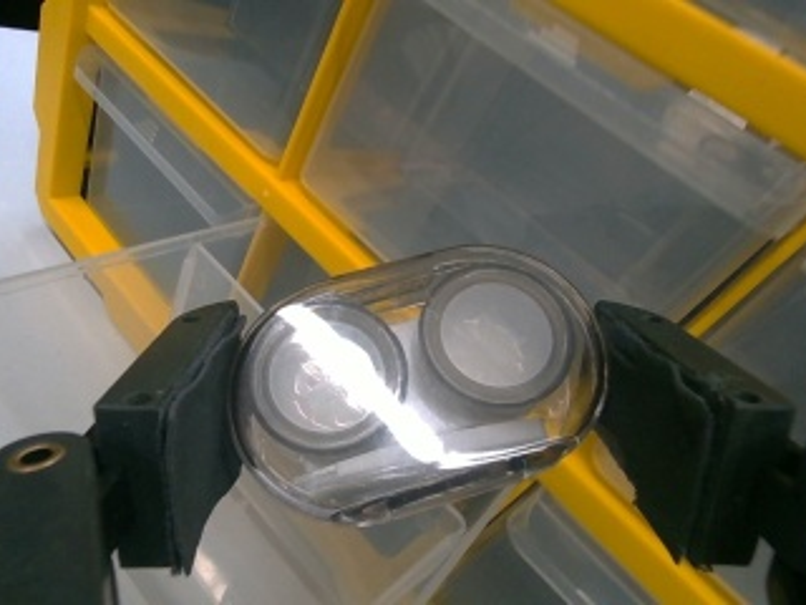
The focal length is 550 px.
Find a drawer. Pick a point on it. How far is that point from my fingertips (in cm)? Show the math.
Where the fingertips would meet: pixel (412, 334), depth ≈ 11.2 cm
Drawer: pixel (510, 137), depth ≈ 13.6 cm
Ahead = object depth - fingertip depth = 13.6 - 11.2 = 2.4 cm
Right of the fingertips ≈ 2.6 cm
Down from the fingertips ≈ -4.8 cm
Distance = sqrt(ahead^2 + right^2 + down^2) = sqrt(2.4^2 + 2.6^2 + (-4.8)^2) = 6.0 cm
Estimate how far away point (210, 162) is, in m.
0.20
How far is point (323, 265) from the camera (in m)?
0.18
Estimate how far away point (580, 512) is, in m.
0.14
